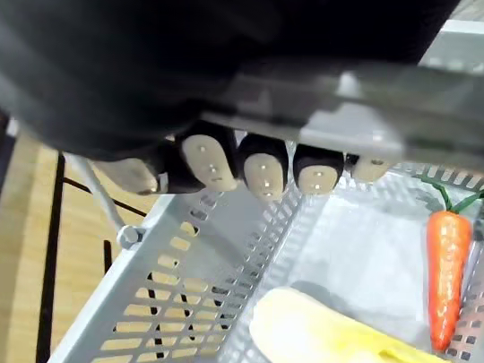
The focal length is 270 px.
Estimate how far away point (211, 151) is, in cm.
8.2
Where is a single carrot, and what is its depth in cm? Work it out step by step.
Position in the image: (447, 263)
Edge pixels: (432, 341), (457, 203)
Size in the image = √((457 − 432)² + (341 − 203)²) = 140 px
Actual size ≈ 13.2 cm
Distance from the camera = focal length × actual size ÷ size in the image = 270 × 13.2 ÷ 140 = 25.5 cm
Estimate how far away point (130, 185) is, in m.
0.091
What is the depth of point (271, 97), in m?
0.060
